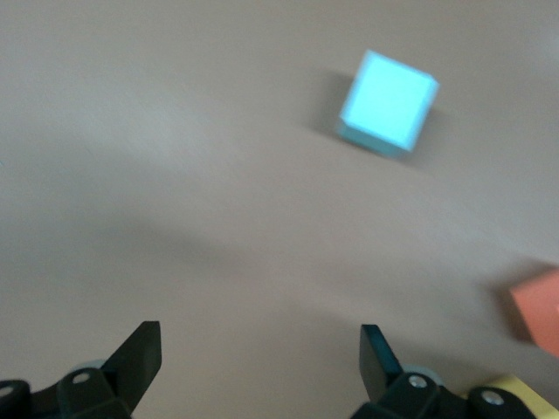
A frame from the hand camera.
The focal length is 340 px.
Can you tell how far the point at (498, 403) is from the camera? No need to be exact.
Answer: 0.09 m from the camera.
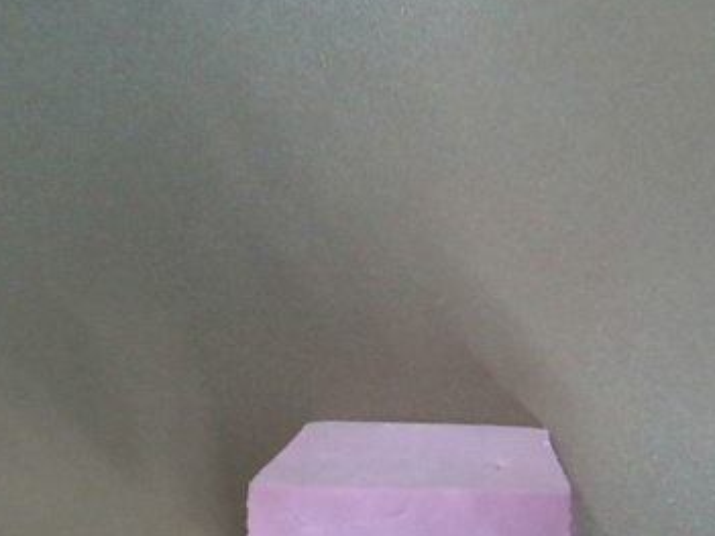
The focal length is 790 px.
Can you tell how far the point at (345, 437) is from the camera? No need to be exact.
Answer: 0.19 m from the camera.
